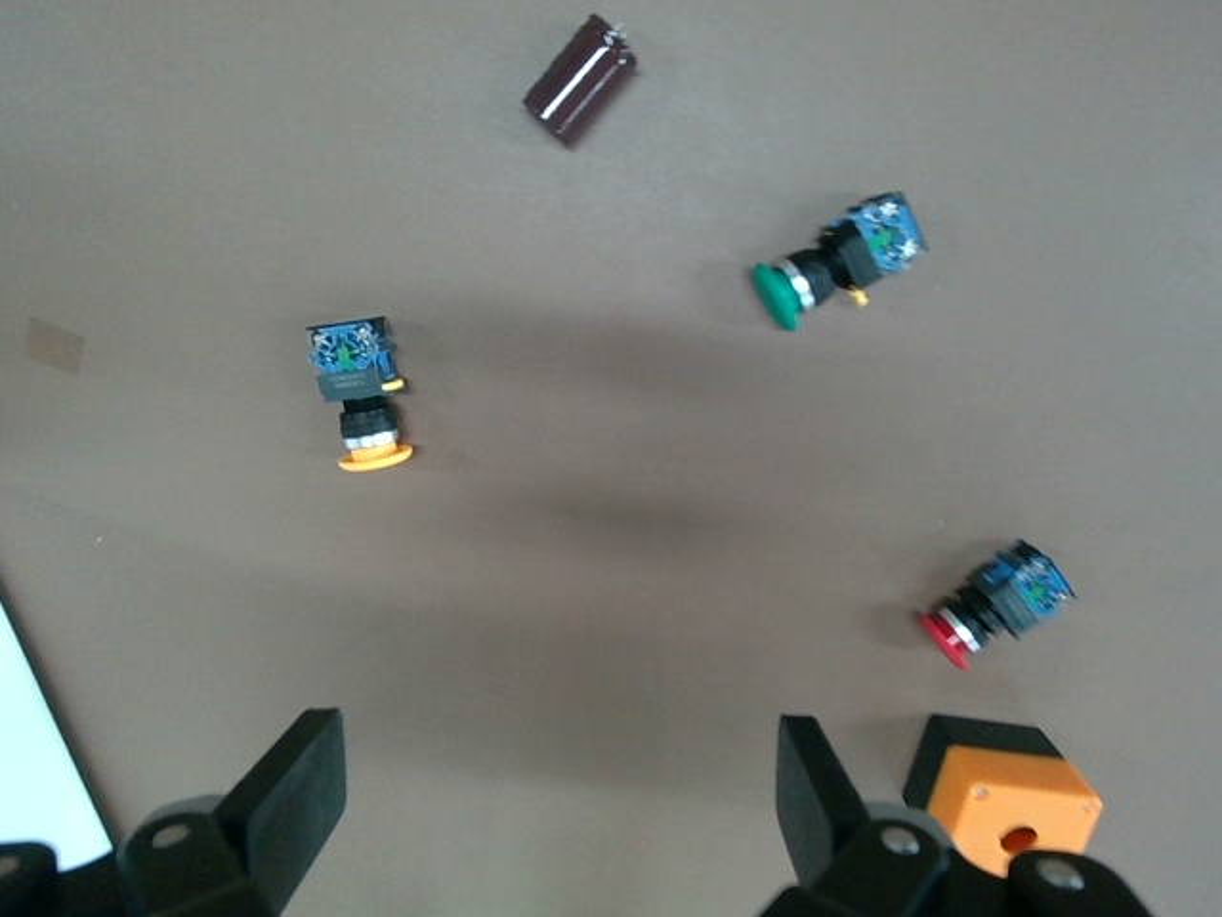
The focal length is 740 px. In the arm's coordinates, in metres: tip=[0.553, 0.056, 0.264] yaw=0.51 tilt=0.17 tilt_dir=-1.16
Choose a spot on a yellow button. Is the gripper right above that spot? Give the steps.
Yellow button: at (361, 392)
Going straight down, the gripper lands at: (598, 437)
Error right in the picture ≈ -0.121 m
Error up in the picture ≈ 0.033 m
Picture right, in the arm's axes = (cos(yaw), sin(yaw)) = (cos(0.51), sin(0.51)) = (0.873, 0.488)
Picture up, in the arm's axes = (-sin(yaw), cos(yaw)) = (-0.488, 0.873)
Move = error right * picture right + error up * picture up = -0.121 * (0.873, 0.488) + 0.033 * (-0.488, 0.873) = (-0.122, -0.030) m
New position = tip + move = (0.553, 0.056) + (-0.122, -0.030) = (0.431, 0.026) m
Length of the move = sqrt((-0.122)^2 + (-0.030)^2) = 0.126 m
Lined up (within 0.02 m)? 0.126 >= 0.02, so no
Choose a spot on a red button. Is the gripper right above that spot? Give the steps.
Red button: at (993, 604)
Going straight down, the gripper lands at: (598, 437)
Error right in the picture ≈ 0.222 m
Error up in the picture ≈ -0.093 m
Picture right, in the arm's axes = (cos(yaw), sin(yaw)) = (cos(0.51), sin(0.51)) = (0.873, 0.488)
Picture up, in the arm's axes = (-sin(yaw), cos(yaw)) = (-0.488, 0.873)
Move = error right * picture right + error up * picture up = 0.222 * (0.873, 0.488) + (-0.093) * (-0.488, 0.873) = (0.239, 0.027) m
New position = tip + move = (0.553, 0.056) + (0.239, 0.027) = (0.792, 0.083) m
Length of the move = sqrt(0.239^2 + 0.027^2) = 0.241 m
Lined up (within 0.02 m)? 0.241 >= 0.02, so no
